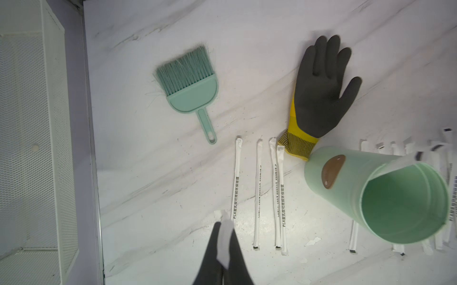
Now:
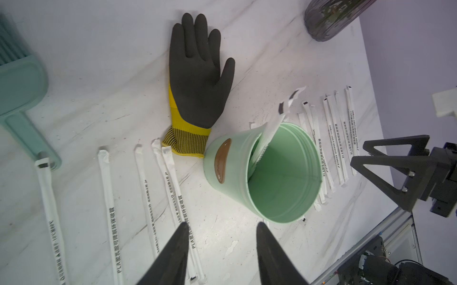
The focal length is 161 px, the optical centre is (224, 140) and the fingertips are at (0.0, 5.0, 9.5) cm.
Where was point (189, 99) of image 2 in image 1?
[307, 111]
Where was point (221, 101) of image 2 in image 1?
[336, 116]
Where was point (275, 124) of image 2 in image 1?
[407, 163]
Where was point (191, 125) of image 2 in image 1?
[303, 133]
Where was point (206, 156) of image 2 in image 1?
[310, 160]
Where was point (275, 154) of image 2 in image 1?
[390, 182]
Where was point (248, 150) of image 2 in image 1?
[368, 175]
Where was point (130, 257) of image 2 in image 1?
[241, 212]
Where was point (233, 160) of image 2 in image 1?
[347, 176]
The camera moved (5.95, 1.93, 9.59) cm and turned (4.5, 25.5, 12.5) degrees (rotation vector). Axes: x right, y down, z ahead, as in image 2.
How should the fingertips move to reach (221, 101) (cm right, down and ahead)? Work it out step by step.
In image 1: (336, 116)
Lens distortion: small, but non-square pixels can throw off triangulation
Estimated depth ≈ 28.9 cm
Right of the camera ≈ -0.6 cm
Down from the camera ≈ -6.6 cm
Offset = (right, down, depth) - fingertips = (-0.6, -6.6, 28.9) - (0.0, 5.0, 9.5) = (-0.6, -11.6, 19.4) cm
If I closed now, would that point be between the fingertips? no
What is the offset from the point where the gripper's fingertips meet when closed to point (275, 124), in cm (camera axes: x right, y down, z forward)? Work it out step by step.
In image 1: (407, 163)
Lens distortion: small, but non-square pixels can throw off triangulation
Estimated depth ≈ 13.7 cm
Right of the camera = (x - centre x) · depth / focal length = (275 - 224) · 13.7 / 161 = 4.3 cm
Down from the camera = (y - centre y) · depth / focal length = (124 - 140) · 13.7 / 161 = -1.4 cm
Offset = (right, down, depth) - fingertips = (4.3, -1.4, 13.7) - (0.0, 5.0, 9.5) = (4.3, -6.4, 4.2) cm
If I closed now, would that point be between the fingertips? no
